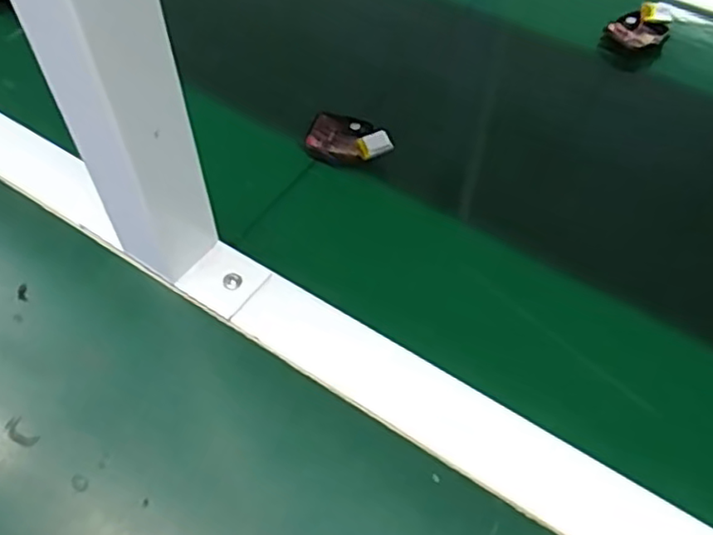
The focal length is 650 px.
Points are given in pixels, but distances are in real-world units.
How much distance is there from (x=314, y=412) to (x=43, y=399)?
13.9 cm

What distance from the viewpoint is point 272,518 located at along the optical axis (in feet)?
0.939

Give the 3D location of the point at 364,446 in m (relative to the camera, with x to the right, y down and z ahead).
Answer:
(0.004, 0.085, 0.307)

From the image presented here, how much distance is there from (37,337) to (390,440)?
195mm

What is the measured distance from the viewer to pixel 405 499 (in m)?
0.295

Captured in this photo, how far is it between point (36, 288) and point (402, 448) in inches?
8.71

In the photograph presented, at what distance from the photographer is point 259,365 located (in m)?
0.335

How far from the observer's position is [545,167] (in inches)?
40.05

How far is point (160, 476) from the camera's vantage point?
0.301 meters

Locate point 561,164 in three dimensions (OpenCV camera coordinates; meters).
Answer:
(0.316, -0.158, 1.009)

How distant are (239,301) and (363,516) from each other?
0.437 feet

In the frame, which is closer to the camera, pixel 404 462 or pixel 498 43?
pixel 404 462

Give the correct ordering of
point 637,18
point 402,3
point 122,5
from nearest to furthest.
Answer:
point 122,5 → point 637,18 → point 402,3

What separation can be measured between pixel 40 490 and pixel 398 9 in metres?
0.543

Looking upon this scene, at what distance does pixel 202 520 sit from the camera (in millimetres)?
288

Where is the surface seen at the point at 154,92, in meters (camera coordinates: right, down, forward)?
(-0.088, -0.076, 0.279)

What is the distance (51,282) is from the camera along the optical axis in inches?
14.30

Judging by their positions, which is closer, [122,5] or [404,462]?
[122,5]

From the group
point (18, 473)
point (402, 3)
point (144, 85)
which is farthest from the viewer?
point (402, 3)

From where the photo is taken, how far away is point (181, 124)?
30.3 centimetres

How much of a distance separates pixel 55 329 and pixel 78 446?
0.072 metres

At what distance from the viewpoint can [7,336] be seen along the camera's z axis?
1.128 feet

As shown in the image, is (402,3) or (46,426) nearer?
(46,426)
